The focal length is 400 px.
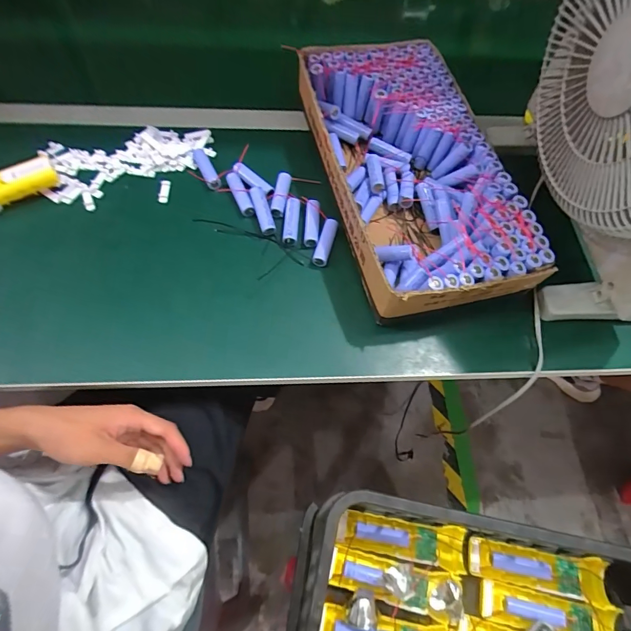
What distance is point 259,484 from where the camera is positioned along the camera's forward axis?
106.4 cm

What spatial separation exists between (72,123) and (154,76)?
33.8cm

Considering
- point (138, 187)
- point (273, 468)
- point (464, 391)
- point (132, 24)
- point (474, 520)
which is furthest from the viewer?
point (464, 391)

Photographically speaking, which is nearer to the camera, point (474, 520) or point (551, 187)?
point (474, 520)

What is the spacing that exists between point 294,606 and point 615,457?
105.3cm

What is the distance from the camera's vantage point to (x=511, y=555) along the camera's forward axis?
1.604 feet

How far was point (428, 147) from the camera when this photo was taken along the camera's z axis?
0.55 m

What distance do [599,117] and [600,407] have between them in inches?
40.80

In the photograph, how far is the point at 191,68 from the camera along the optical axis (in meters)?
0.81

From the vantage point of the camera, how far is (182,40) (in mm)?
781

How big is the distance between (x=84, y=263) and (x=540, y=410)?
123.4 centimetres

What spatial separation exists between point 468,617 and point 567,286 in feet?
1.36

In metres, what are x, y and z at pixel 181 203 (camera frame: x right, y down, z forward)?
(-0.182, -0.152, 0.545)

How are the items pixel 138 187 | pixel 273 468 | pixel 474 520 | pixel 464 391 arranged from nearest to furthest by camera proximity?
pixel 474 520 → pixel 138 187 → pixel 273 468 → pixel 464 391

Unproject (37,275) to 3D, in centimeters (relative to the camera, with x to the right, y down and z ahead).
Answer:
(-34.6, -5.0, 49.9)

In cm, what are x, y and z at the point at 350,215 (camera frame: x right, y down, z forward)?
(4.1, -11.8, 47.4)

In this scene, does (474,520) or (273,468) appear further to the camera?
(273,468)

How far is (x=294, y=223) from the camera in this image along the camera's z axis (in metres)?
0.53

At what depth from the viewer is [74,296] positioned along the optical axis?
0.49 metres

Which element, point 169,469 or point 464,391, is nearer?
point 169,469

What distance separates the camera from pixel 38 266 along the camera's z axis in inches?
19.87

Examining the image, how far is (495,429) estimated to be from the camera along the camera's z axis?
1146 mm

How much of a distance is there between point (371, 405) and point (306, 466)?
262mm
